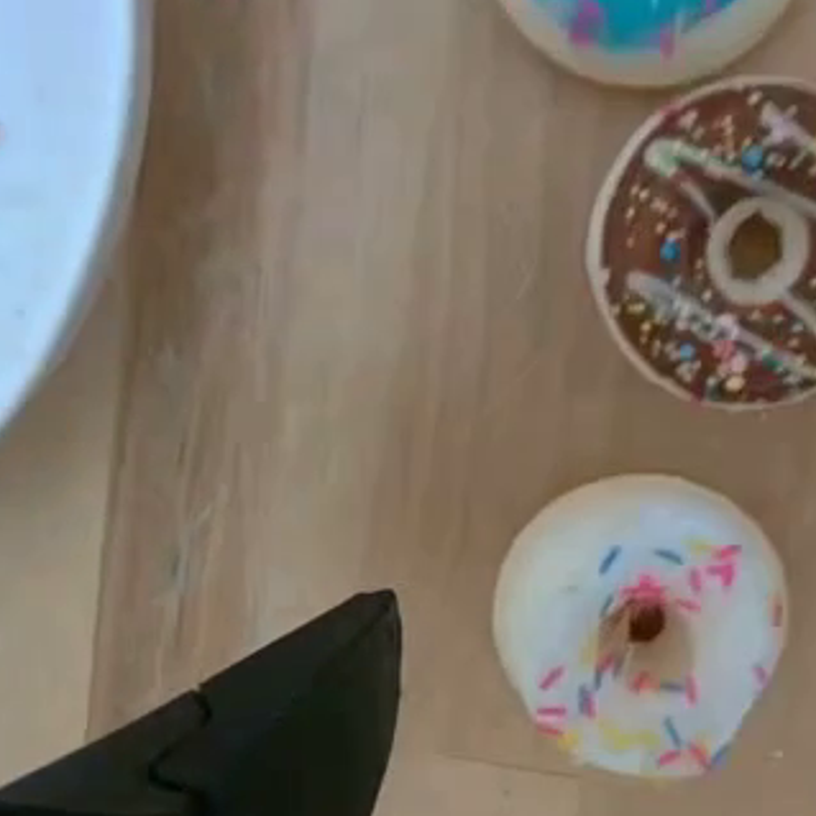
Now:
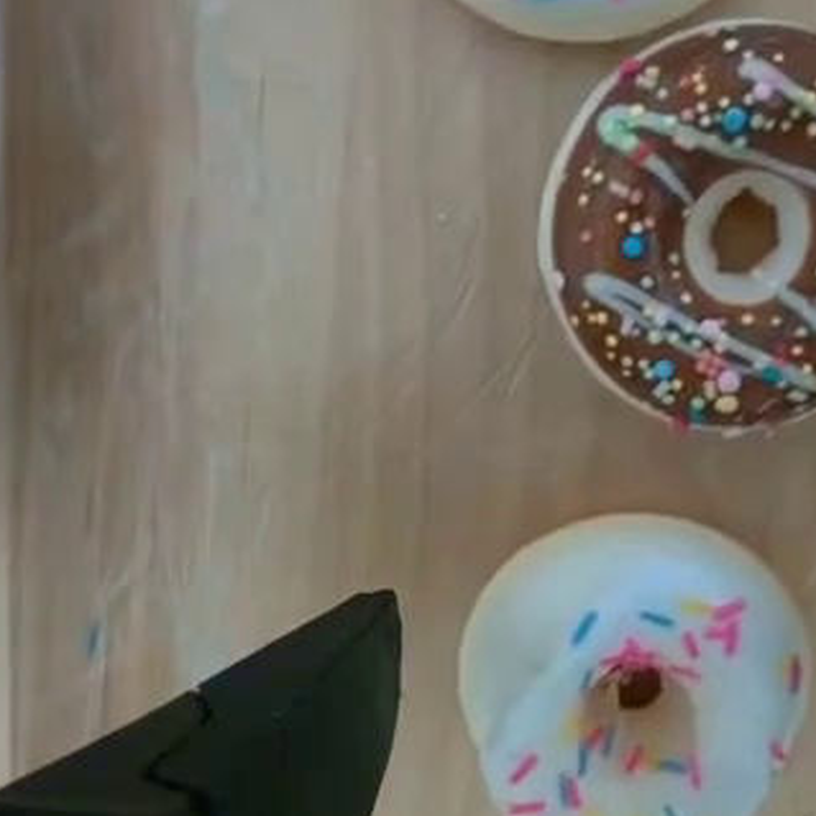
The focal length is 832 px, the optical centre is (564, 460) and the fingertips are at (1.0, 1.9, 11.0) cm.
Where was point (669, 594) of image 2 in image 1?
[679, 536]
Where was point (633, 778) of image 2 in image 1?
[639, 696]
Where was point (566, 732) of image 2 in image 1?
[586, 653]
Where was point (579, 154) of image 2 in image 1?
[628, 176]
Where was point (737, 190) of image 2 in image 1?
[750, 213]
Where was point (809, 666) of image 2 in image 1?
[788, 609]
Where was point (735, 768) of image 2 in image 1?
[725, 686]
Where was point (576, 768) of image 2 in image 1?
[593, 683]
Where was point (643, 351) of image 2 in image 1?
[670, 337]
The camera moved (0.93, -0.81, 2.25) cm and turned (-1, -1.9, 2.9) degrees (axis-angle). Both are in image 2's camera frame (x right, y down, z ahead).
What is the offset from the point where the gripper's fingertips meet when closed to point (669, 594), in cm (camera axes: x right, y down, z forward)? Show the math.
Match in image 1: (679, 536)
Lens distortion: small
With the camera's turn undone = (679, 536) rotated by (1, 1.9, -2.9) degrees = (710, 515)
Disparity in y = 515 - 594 = -79 px
Pixels from centre = 515 - 460 = 55 px
Depth = (focal length * move down - pixels from centre * move ahead) / disparity = (832 * (-0.81) - 55 * 2.25) / (-79) = (-673.92 - 123.75) / (-79) = -797.67 / (-79) = 10.1 cm
Right of the camera = (x - centre x) * depth / focal length = (669 - 564) * 10.1 / 832 = 1.3 cm
Down from the camera = (y - centre y) * depth / focal length = (594 - 460) * 10.1 / 832 = 1.6 cm
Offset = (right, down, depth) - fingertips = (1.3, 1.6, 10.1) - (1.0, 1.9, 11.0) = (0.3, -0.3, -0.9) cm
Between the fingers? yes
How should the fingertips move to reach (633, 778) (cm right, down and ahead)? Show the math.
Match in image 1: (639, 696)
Lens distortion: small
With the camera's turn undone = (639, 696) rotated by (1, 1.9, -2.9) degrees = (678, 676)
Disparity in y = 676 - 778 = -102 px
Pixels from centre = 676 - 460 = 216 px
Depth = (focal length * move down - pixels from centre * move ahead) / disparity = (832 * (-0.81) - 216 * 2.25) / (-102) = (-673.92 - 486) / (-102) = -1159.92 / (-102) = 11.4 cm
Right of the camera = (x - centre x) * depth / focal length = (633 - 564) * 11.4 / 832 = 0.9 cm
Down from the camera = (y - centre y) * depth / focal length = (778 - 460) * 11.4 / 832 = 4.4 cm
Offset = (right, down, depth) - fingertips = (0.9, 4.4, 11.4) - (1.0, 1.9, 11.0) = (-0.1, 2.5, 0.4) cm
Between the fingers? no
